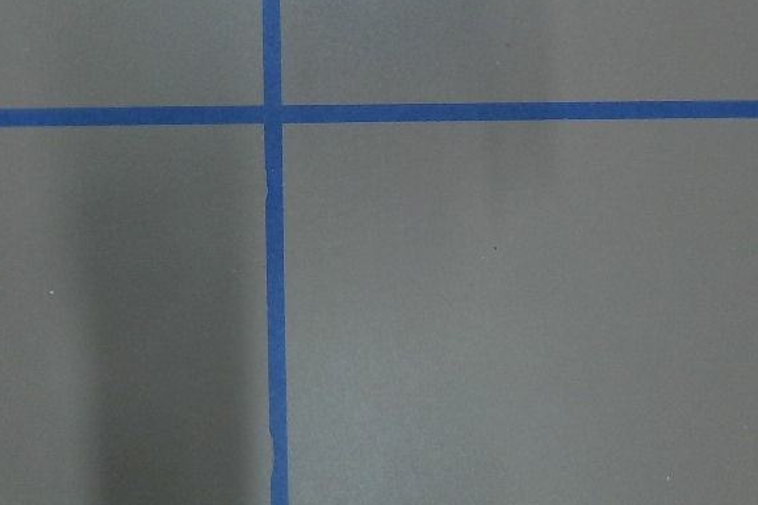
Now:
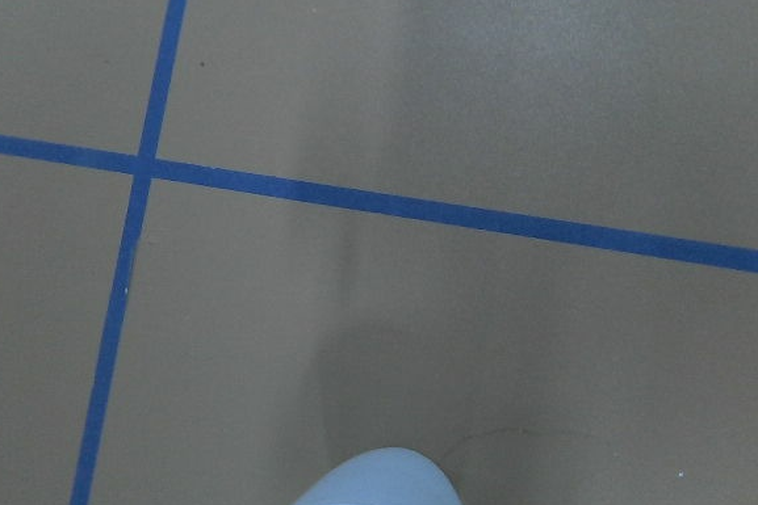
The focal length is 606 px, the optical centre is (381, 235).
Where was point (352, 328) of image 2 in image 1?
out of view
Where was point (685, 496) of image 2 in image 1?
[62, 308]
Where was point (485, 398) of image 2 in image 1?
out of view
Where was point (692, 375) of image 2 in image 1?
[51, 215]
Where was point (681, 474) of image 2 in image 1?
[56, 292]
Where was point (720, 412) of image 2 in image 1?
[76, 239]
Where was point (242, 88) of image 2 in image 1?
out of view
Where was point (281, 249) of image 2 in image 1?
out of view
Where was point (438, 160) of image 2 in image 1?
out of view
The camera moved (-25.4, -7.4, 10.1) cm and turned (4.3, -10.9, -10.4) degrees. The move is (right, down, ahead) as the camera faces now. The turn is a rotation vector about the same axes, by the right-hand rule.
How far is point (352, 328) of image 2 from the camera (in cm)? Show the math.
Same point in image 1: out of view, so can't triangulate
Depth by eye ~ 29.3 cm
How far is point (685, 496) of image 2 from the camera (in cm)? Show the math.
Same point in image 1: (62, 308)
Lens distortion: small
With the camera's turn undone = (62, 308) rotated by (-4.3, 10.9, 10.4) degrees = (184, 302)
Parallax in x = 184 - 685 = -501 px
Pixels from centre = 184 - 381 = -197 px
Depth = (focal length * move right - pixels from centre * move ahead) / parallax = (606 * (-25.4) - (-197) * 10.1) / (-501) = (-15392.4 - (-1989.7)) / (-501) = -13402.7 / (-501) = 26.8 cm
